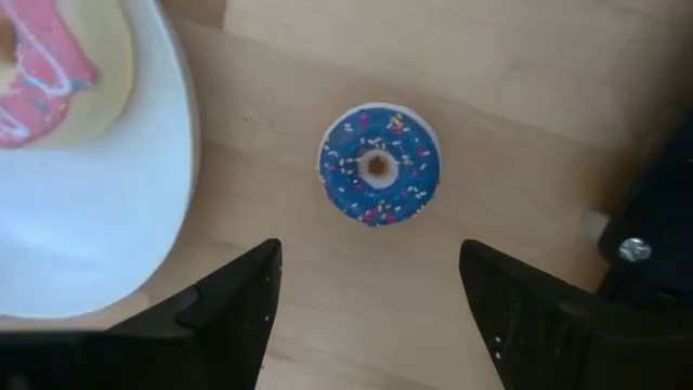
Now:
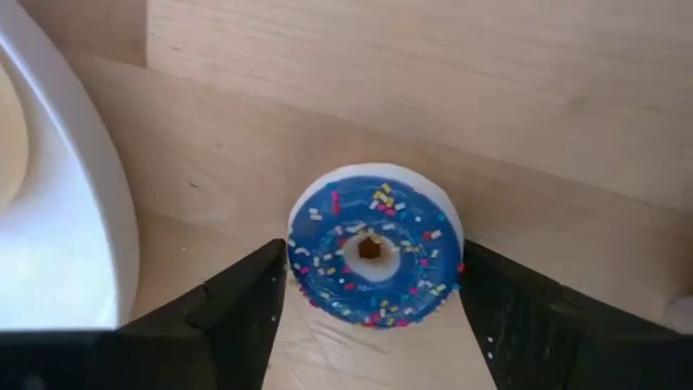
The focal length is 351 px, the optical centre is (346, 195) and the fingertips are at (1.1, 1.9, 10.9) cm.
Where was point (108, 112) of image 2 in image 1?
[194, 65]
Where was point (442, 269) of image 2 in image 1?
[426, 178]
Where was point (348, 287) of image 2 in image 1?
[358, 187]
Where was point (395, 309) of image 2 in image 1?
[389, 206]
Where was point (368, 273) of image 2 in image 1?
[373, 182]
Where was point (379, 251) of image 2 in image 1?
[383, 167]
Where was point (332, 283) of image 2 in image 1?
[348, 182]
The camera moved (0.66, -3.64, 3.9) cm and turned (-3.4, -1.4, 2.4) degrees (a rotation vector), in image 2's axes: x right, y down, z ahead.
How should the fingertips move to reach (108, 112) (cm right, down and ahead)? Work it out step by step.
Match in image 1: (194, 65)
Lens distortion: small
With the camera's turn undone = (194, 65) rotated by (3.4, 1.4, -2.4) degrees = (195, 49)
Shift in x = 195 - 108 = 87 px
Pixels from centre = 195 - 346 = -151 px
Depth = (focal length * move right - pixels from centre * move ahead) / shift = (351 * 0.66 - (-151) * 3.9) / 87 = (231.66 - (-588.9)) / 87 = 820.56 / 87 = 9.4 cm
Right of the camera = (x - centre x) * depth / focal length = (108 - 346) * 9.4 / 351 = -6.4 cm
Down from the camera = (y - centre y) * depth / focal length = (112 - 195) * 9.4 / 351 = -2.2 cm
Offset = (right, down, depth) - fingertips = (-6.4, -2.2, 9.4) - (1.1, 1.9, 10.9) = (-7.5, -4.1, -1.5) cm
Between the fingers? no
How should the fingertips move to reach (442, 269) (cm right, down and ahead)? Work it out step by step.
Match in image 1: (426, 178)
Lens distortion: small
With the camera's turn undone = (426, 178) rotated by (3.4, 1.4, -2.4) degrees = (434, 153)
Shift in y = 153 - 269 = -116 px
Pixels from centre = 153 - 195 = -42 px
Depth = (focal length * move down - pixels from centre * move ahead) / shift = (351 * (-3.64) - (-42) * 3.9) / (-116) = (-1277.64 - (-163.8)) / (-116) = -1113.84 / (-116) = 9.6 cm
Right of the camera = (x - centre x) * depth / focal length = (442 - 346) * 9.6 / 351 = 2.6 cm
Down from the camera = (y - centre y) * depth / focal length = (269 - 195) * 9.6 / 351 = 2.0 cm
Offset = (right, down, depth) - fingertips = (2.6, 2.0, 9.6) - (1.1, 1.9, 10.9) = (1.5, 0.1, -1.3) cm
Between the fingers? yes
